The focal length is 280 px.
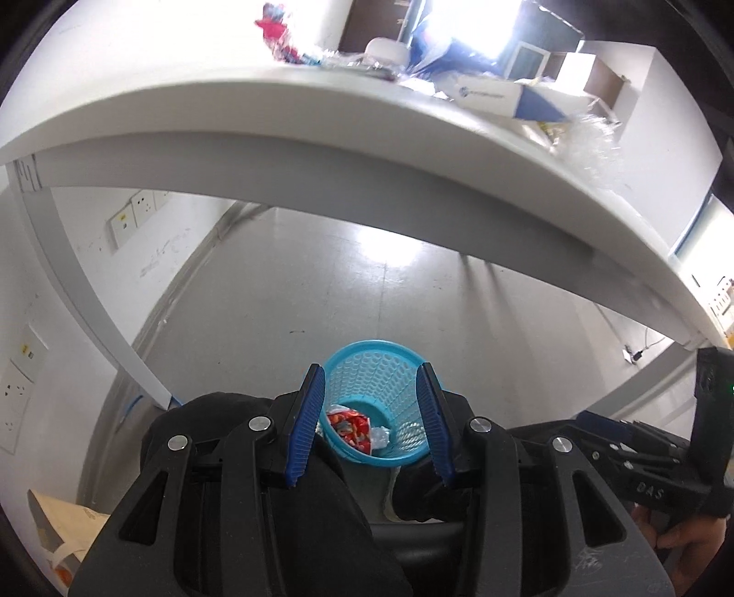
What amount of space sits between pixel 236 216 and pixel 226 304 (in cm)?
50.9

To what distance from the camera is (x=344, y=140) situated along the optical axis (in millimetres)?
91

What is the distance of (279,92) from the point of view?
0.075m

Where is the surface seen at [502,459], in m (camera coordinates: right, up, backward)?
(0.036, -0.042, -0.063)

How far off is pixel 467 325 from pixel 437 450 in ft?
3.403

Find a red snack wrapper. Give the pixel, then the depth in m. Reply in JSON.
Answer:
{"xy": [350, 424], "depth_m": 0.620}

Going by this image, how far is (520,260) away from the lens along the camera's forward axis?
0.456 ft

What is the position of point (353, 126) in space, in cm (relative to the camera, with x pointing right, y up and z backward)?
(-0.6, 6.3, -8.6)

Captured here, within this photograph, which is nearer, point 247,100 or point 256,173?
point 247,100

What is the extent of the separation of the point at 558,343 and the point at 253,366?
1.322 meters

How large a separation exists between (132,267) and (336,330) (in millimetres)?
661

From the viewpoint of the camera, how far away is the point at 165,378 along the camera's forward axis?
63.2cm

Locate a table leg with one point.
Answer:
(92,312)

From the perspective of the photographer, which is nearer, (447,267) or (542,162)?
(542,162)

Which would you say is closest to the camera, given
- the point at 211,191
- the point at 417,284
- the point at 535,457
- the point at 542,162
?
the point at 535,457

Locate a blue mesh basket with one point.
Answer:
(367, 345)

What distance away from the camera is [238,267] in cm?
96.3

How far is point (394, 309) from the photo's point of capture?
101.4cm

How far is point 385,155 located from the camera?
0.313 ft

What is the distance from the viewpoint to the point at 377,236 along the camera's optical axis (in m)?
1.286
